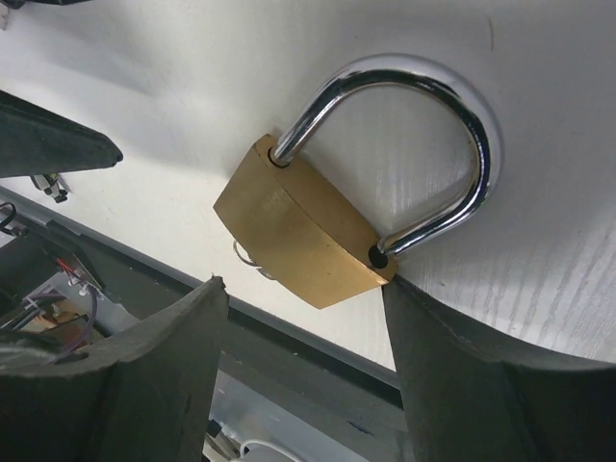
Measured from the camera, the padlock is 132mm away.
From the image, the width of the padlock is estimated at 54mm.
